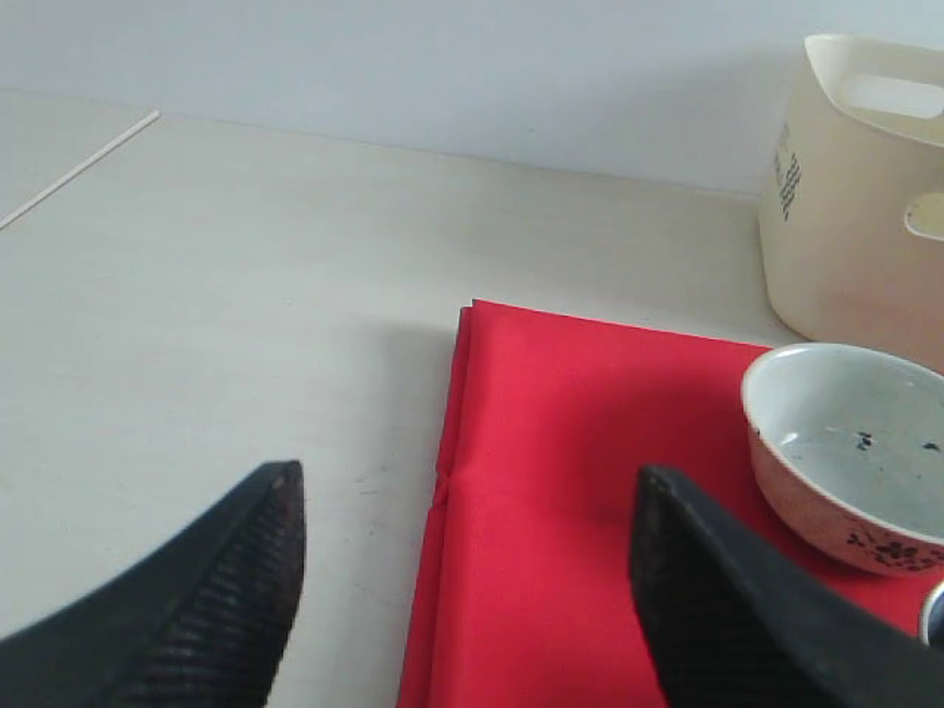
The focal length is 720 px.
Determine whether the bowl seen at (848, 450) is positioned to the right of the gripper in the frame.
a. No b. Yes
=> b
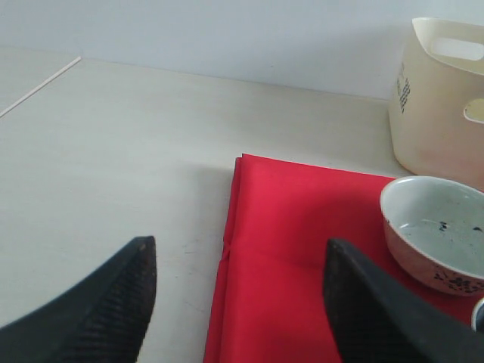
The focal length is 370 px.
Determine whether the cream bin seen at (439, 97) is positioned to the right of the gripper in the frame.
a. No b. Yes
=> b
